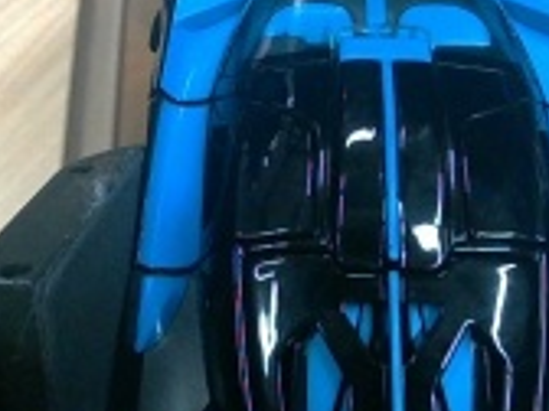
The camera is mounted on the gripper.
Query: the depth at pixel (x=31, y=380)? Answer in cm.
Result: About 6.9 cm.
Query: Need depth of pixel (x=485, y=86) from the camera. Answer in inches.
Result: It's 3.4 in away.
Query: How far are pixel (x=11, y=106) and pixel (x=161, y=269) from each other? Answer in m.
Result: ~0.230 m
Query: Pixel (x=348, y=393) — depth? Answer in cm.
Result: Depth: 7.6 cm.
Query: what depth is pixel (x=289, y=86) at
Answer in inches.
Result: It's about 3.4 in away.
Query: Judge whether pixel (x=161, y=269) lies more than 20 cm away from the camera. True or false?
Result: false
